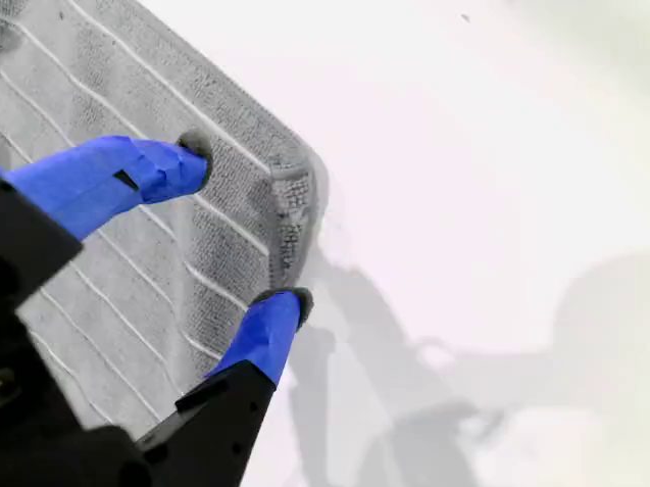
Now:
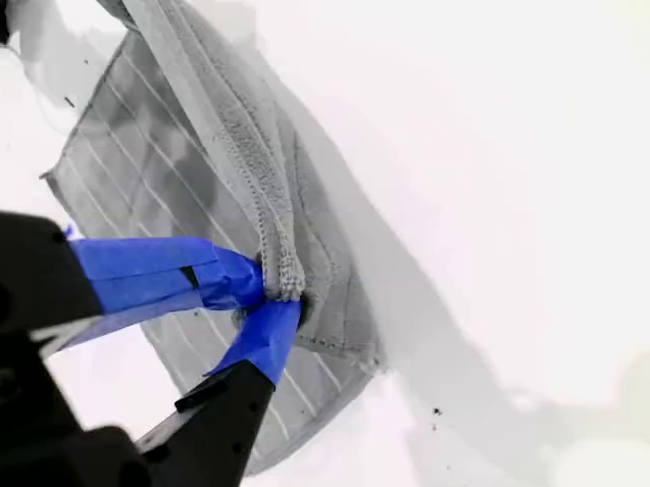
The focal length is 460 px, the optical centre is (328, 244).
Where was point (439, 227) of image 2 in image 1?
hidden
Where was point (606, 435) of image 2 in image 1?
out of view
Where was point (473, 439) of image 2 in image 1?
out of view
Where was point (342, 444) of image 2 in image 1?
out of view
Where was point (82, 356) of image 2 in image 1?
out of view
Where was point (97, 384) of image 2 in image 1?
out of view
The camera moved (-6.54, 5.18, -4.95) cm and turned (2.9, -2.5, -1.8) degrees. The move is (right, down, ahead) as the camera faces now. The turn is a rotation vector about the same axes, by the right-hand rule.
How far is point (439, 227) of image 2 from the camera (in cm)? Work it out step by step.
Match in image 1: hidden, so can't triangulate
Depth by eye ≈ 22.4 cm
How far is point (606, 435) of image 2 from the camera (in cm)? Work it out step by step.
Match in image 1: out of view, so can't triangulate
Depth by eye ≈ 19.7 cm
